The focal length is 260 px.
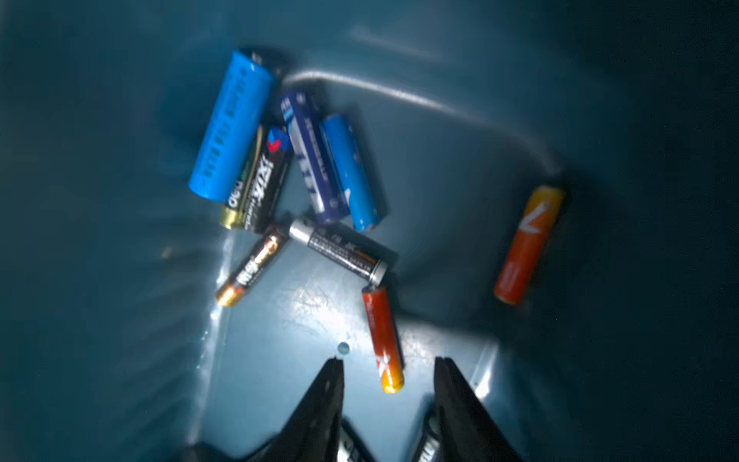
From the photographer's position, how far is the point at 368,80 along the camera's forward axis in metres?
0.098

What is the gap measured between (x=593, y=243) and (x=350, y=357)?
0.340 feet

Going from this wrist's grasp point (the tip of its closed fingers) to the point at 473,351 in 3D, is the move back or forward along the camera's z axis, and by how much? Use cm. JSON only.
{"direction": "forward", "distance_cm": 1.8}

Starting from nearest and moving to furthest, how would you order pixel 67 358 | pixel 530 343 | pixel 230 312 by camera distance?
1. pixel 67 358
2. pixel 530 343
3. pixel 230 312

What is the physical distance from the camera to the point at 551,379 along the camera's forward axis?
9.1 cm

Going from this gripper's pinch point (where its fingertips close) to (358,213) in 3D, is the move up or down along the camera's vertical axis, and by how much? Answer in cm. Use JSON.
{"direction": "up", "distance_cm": 5.6}

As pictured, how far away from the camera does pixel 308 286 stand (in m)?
0.117

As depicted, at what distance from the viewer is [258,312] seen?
12.2 cm

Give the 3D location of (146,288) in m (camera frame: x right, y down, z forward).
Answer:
(-0.084, 0.021, 0.094)

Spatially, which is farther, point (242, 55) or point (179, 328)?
point (179, 328)

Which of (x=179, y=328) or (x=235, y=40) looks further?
(x=179, y=328)

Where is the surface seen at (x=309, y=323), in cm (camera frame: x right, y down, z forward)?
(-3.0, 4.1, 11.9)

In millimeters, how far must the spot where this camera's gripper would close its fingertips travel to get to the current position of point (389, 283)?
33

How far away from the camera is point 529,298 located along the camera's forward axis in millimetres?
105

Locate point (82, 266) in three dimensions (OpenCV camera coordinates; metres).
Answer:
(-0.083, 0.010, 0.074)

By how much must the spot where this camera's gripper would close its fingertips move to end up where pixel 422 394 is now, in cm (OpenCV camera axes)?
(1.6, 2.0, 2.4)

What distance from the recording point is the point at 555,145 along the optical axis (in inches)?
3.63

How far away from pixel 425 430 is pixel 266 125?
139mm

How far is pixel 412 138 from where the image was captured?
101 millimetres

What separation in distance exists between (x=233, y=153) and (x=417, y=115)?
0.226ft

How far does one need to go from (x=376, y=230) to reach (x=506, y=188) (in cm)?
5.3

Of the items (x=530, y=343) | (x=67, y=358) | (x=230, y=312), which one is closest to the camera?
(x=67, y=358)

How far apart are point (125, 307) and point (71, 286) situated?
0.065 ft

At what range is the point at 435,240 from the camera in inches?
4.21

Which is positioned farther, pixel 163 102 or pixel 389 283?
pixel 389 283

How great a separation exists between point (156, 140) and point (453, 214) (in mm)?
105

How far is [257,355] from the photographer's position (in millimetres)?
125
